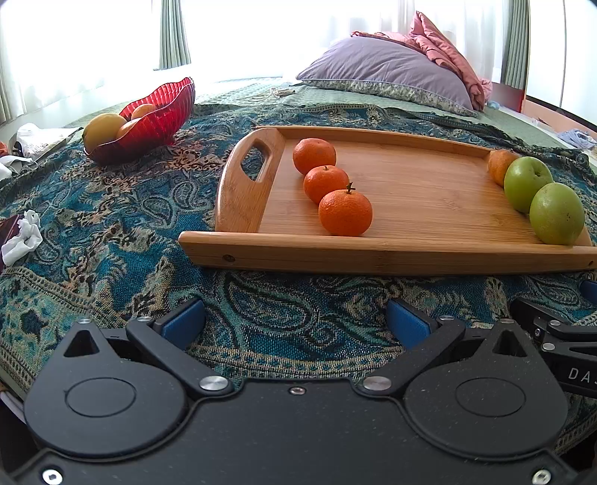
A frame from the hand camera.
**How far is the spot at [198, 136] from me, looking through this camera? I need it in centimetres. Return JSON.**
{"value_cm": 41.8}

**So how far away from us is the spot at [447, 357] in this picture? I need it in centimetres. Return JSON.**
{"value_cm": 7.3}

**Where along the depth axis is the spot at [209, 108], counting from the camera? I need it in centimetres. Return JSON.**
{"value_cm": 58.5}

**Given the spot at [378, 425] and the spot at [358, 149], return the one farther from the camera. Return JSON.**
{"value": "spot at [358, 149]"}

**I'd like the distance from the camera to the spot at [188, 247]. I need it in centimetres. Return JSON.**
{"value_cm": 15.9}

